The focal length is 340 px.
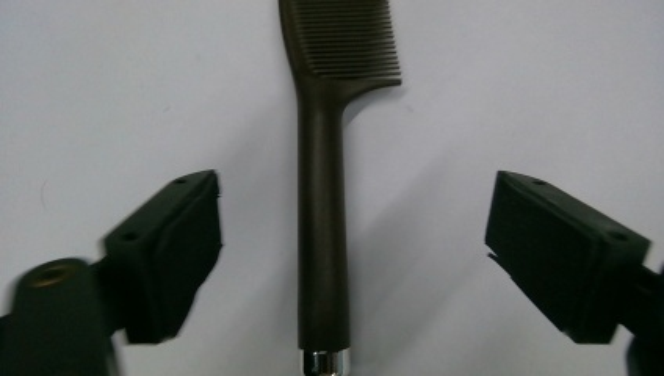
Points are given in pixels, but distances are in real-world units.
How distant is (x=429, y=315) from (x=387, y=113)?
8.6cm

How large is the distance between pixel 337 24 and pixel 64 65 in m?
0.143

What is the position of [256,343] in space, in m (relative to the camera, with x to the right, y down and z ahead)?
(-0.031, 0.064, 0.139)

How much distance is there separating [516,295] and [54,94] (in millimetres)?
235

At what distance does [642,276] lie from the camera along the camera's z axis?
2.48 inches

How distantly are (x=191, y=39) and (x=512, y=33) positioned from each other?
0.499 ft

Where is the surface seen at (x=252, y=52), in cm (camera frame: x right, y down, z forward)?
(-3.8, -6.6, 16.4)

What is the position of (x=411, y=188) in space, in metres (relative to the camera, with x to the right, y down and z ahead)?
(0.033, 0.000, 0.144)

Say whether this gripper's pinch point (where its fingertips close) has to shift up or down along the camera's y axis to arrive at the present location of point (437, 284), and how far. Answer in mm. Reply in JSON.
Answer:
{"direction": "down", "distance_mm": 31}

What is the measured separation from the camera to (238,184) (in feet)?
0.500

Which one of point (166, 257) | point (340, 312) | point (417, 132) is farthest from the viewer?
point (417, 132)

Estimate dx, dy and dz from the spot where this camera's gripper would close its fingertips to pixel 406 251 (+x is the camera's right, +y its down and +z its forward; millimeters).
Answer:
(21, 18, 26)

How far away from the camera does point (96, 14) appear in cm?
17.8

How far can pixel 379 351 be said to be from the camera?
13.4cm

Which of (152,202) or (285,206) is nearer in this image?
(152,202)

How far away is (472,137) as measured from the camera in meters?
0.145

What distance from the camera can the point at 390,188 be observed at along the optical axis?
14.5cm

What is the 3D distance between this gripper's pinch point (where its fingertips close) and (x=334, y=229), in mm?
19

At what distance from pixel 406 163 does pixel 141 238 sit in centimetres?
10.7

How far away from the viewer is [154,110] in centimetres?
16.4

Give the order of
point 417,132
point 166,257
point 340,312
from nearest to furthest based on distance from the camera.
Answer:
point 166,257 < point 340,312 < point 417,132

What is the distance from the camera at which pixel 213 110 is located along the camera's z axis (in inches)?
6.32

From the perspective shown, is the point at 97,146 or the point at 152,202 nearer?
the point at 152,202

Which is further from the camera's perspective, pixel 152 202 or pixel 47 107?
pixel 47 107

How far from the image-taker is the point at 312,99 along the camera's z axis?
0.142 meters

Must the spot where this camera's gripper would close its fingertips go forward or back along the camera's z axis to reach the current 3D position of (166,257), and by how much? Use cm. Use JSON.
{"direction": "back", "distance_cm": 4.4}

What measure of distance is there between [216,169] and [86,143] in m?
0.070
